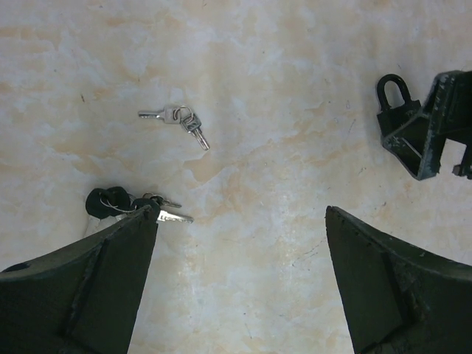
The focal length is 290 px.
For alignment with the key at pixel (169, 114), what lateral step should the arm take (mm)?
left by 73mm
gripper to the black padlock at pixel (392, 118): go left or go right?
right
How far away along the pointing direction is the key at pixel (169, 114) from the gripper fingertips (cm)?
about 15.5cm
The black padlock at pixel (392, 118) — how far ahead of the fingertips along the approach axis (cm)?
about 18.7cm
